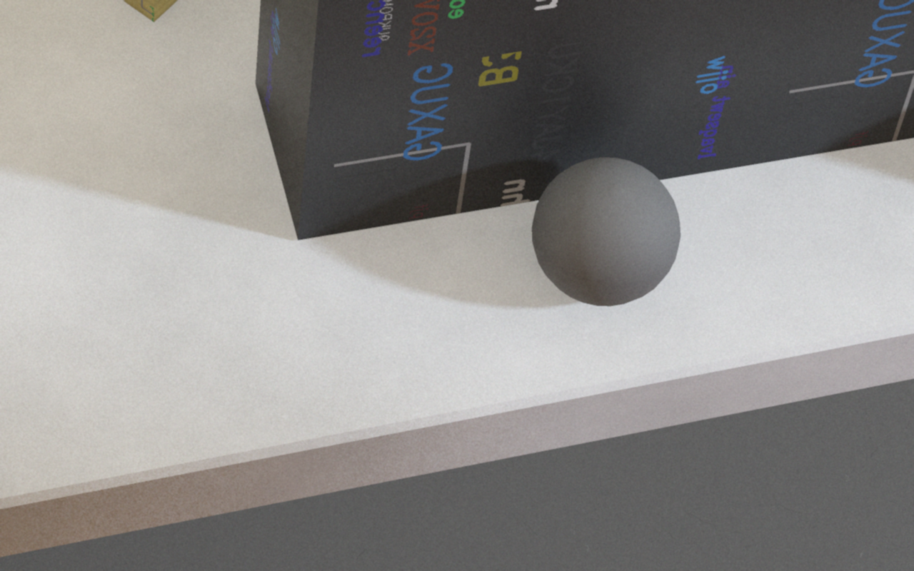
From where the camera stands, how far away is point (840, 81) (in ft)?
3.153

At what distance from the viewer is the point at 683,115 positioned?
956 mm

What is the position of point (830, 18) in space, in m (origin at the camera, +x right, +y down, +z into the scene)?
(0.098, -0.071, 0.934)

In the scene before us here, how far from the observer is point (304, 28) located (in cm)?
89.5

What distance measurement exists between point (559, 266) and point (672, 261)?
3.1 cm

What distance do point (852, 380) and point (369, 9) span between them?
0.625ft

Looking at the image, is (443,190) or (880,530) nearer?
(443,190)

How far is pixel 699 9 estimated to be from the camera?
915mm

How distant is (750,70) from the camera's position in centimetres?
94.5

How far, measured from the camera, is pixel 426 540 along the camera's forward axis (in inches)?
73.20

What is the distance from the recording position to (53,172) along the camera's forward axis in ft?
3.171

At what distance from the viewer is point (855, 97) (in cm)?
97.0

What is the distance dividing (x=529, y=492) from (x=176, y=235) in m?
0.936

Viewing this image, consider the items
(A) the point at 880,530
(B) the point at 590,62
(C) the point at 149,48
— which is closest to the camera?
(B) the point at 590,62

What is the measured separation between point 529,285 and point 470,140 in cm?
4.6

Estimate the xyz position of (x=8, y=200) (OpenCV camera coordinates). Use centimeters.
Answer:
(-12.2, -2.3, 96.0)

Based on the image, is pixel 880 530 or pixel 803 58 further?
pixel 880 530

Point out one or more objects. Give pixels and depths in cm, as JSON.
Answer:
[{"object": "ball", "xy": [605, 231], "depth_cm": 92.7}]
